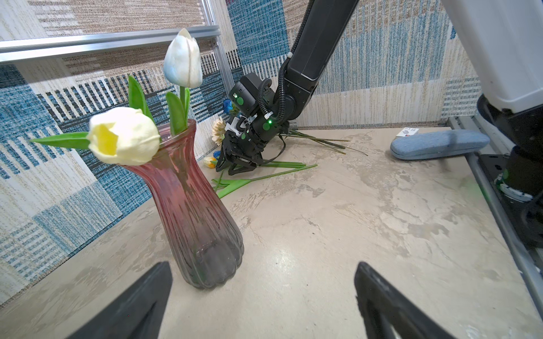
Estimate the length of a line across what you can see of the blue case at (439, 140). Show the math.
Actual size ≈ 5.2 cm
Edge pixels: (438, 131), (441, 156)
Size in the image = √((441 - 438)² + (156 - 131)²) = 25 px
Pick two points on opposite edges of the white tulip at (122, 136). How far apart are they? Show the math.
Actual size ≈ 3.4 cm
Edge pixels: (120, 164), (126, 107)
Size in the image = √((126 - 120)² + (164 - 107)²) = 57 px
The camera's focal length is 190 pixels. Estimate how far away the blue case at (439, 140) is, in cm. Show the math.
Depth = focal length × actual size / size in the image = 190 × 5.2 / 25 = 39.5 cm
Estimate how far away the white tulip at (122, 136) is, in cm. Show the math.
Depth = focal length × actual size / size in the image = 190 × 3.4 / 57 = 11.3 cm
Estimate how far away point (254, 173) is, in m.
0.53
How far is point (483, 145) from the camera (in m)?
0.37
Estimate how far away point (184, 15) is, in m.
0.66
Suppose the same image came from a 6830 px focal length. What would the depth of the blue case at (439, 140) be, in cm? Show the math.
Depth = focal length × actual size / size in the image = 6830 × 5.2 / 25 = 1420.6 cm
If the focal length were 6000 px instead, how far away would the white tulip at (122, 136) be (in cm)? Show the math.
Depth = focal length × actual size / size in the image = 6000 × 3.4 / 57 = 357.9 cm
